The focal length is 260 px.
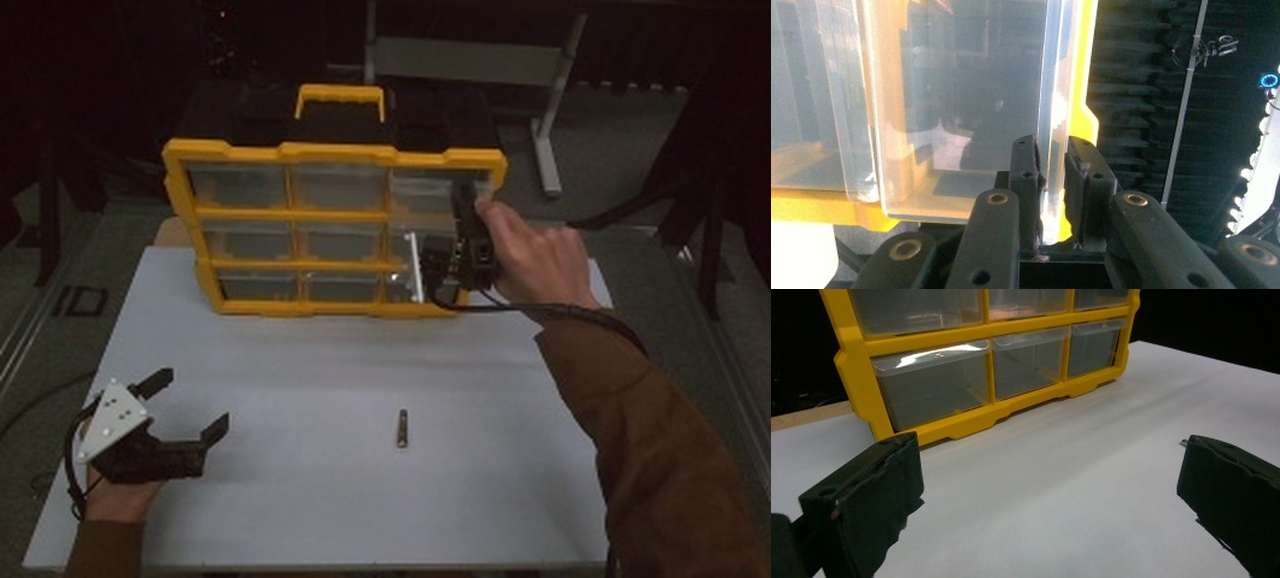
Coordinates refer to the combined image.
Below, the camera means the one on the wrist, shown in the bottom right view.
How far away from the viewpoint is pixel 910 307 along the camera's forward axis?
23.1 cm

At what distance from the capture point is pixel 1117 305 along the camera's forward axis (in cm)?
37.9

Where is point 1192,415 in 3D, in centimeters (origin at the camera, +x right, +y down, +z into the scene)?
(23.3, -2.5, 36.3)

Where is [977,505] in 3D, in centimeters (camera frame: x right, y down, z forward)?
(-4.2, 6.4, 22.9)

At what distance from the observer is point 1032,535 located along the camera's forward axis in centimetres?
20.6

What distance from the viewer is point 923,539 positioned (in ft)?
0.66

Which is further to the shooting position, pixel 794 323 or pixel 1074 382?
pixel 794 323

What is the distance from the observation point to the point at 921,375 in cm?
26.5

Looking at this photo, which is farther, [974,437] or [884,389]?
[974,437]

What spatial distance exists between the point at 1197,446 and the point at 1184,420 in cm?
32.0

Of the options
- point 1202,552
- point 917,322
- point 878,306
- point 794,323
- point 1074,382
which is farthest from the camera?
point 794,323

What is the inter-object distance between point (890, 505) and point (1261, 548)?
0.319 feet

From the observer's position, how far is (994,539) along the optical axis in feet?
0.67

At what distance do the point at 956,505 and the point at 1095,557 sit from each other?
122 mm

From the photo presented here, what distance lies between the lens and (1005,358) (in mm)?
314

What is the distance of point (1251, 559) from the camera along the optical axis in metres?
0.07

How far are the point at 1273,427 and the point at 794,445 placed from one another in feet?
1.96

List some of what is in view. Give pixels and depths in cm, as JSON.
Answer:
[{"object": "yellow drawer organizer", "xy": [969, 418], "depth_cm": 30.7}]
